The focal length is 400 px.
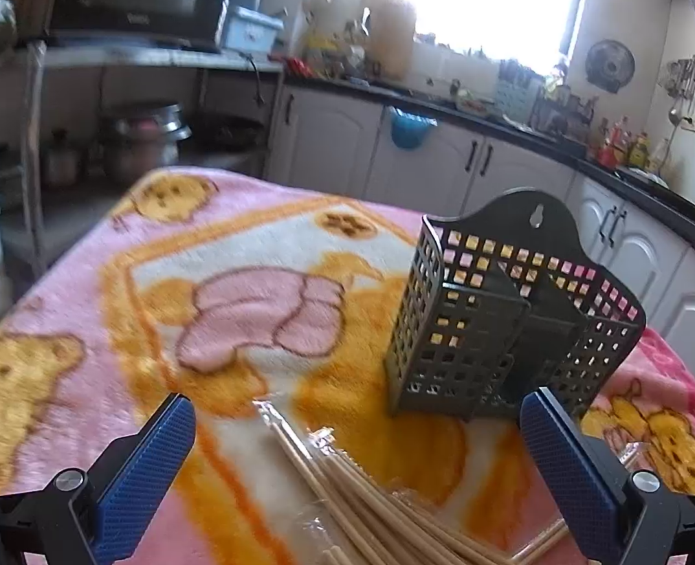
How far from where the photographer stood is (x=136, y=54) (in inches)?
24.39

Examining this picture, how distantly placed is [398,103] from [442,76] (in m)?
0.629

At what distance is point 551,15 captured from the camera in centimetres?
161.9

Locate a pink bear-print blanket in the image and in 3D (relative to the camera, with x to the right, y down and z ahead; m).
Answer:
(237,292), at (-0.101, 0.009, 0.358)

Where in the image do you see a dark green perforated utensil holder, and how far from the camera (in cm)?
(508, 325), 23.4 cm

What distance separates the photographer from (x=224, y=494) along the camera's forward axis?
0.614 feet

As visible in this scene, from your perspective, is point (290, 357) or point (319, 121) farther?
point (319, 121)

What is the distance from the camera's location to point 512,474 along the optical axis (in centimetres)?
23.5

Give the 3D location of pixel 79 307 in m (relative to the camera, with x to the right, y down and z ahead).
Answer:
(-0.226, 0.020, 0.282)

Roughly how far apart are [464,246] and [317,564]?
0.228 meters

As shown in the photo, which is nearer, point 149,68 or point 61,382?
point 61,382

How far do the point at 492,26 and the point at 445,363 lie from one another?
217.7 cm

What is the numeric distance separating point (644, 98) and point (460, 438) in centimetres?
230.1

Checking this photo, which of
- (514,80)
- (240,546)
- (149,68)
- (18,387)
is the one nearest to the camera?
(240,546)

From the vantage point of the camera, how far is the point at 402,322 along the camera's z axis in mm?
290

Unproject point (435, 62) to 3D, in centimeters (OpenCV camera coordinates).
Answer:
(45.1, -114.6, 181.7)

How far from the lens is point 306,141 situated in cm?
156.3

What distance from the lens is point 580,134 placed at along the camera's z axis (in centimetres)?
166.4

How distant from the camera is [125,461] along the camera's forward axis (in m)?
0.071
